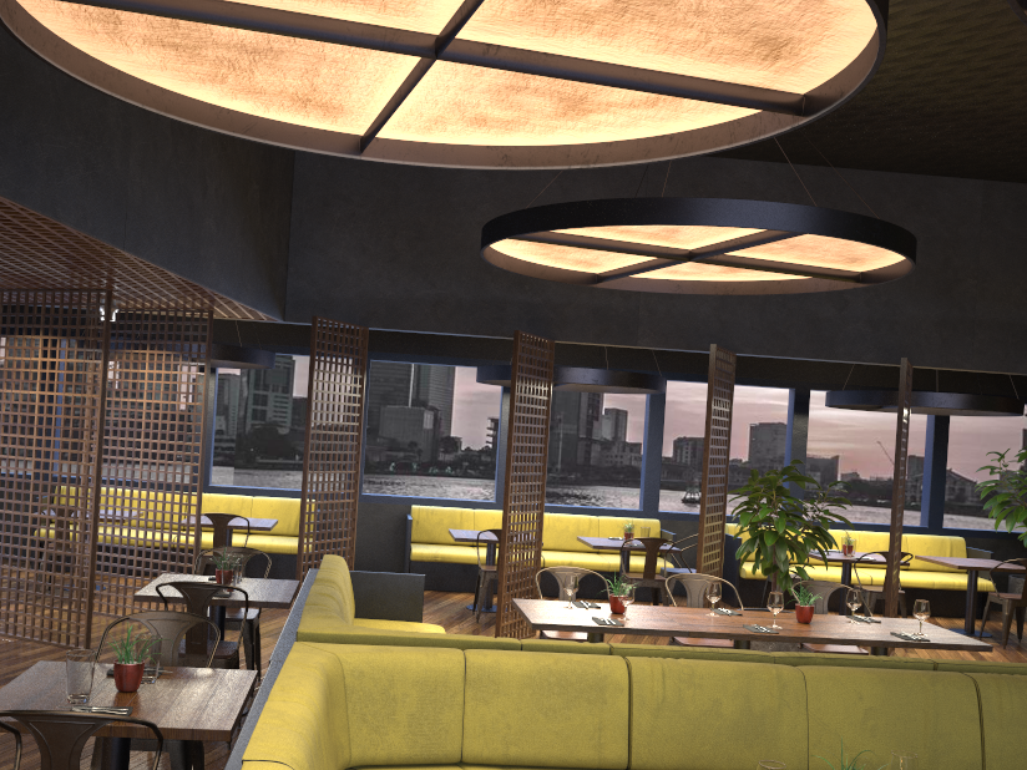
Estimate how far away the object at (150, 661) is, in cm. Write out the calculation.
Opposite edges: (152, 634), (149, 683)
True size ≈ 19.2 cm
Size in the image = sqrt((152 - 149)^2 + (683 - 634)^2) = 49 px
Focal length ≈ 1110 px
Distance from the camera = focal length * true size / size in the image = 1110 * 19.2 / 49 = 434.9 cm
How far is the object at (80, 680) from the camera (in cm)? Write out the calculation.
Opposite edges: (80, 649), (80, 704)
True size ≈ 19.7 cm
Size in the image = 704 - 649 = 55 px
Distance from the camera = focal length * true size / size in the image = 1110 * 19.7 / 55 = 397.6 cm
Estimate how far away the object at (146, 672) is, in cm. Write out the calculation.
Opposite edges: (105, 670), (176, 671)
True size ≈ 28.7 cm
Size in the image = sqrt((176 - 105)^2 + (671 - 670)^2) = 71 px
Distance from the camera = focal length * true size / size in the image = 1110 * 28.7 / 71 = 448.7 cm
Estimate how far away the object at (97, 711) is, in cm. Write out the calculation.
Opposite edges: (71, 709), (131, 711)
True size ≈ 20.8 cm
Size in the image = sqrt((131 - 71)^2 + (711 - 709)^2) = 60 px
Distance from the camera = focal length * true size / size in the image = 1110 * 20.8 / 60 = 384.8 cm
